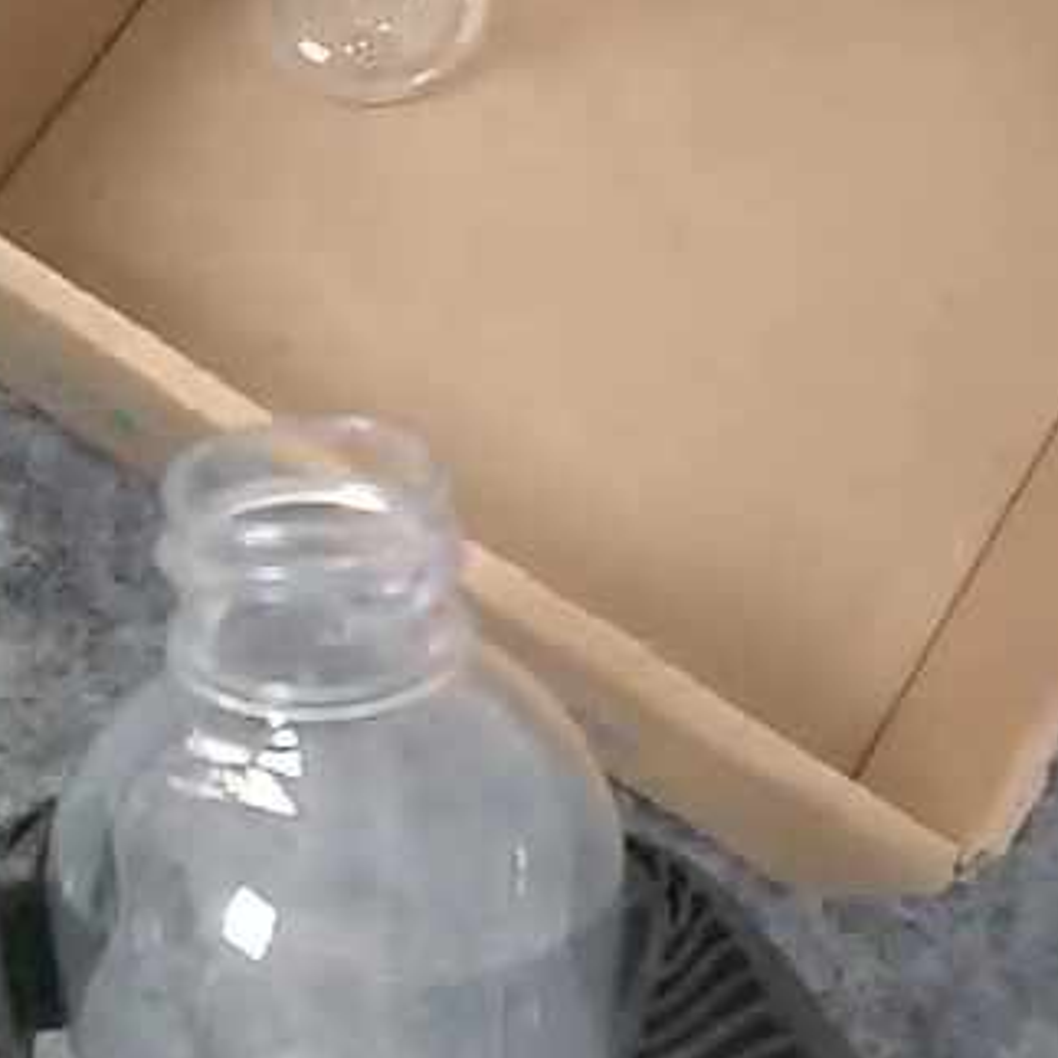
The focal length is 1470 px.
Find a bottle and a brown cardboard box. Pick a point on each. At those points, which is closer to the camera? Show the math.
Bottle: pixel (335, 850), depth ≈ 11.9 cm
Brown cardboard box: pixel (830, 266), depth ≈ 23.0 cm
Compare the depths: 11.9 < 23.0
Closer to the camera: bottle
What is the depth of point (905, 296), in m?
0.229
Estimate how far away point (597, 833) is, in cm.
12.4
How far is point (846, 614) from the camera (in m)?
0.217
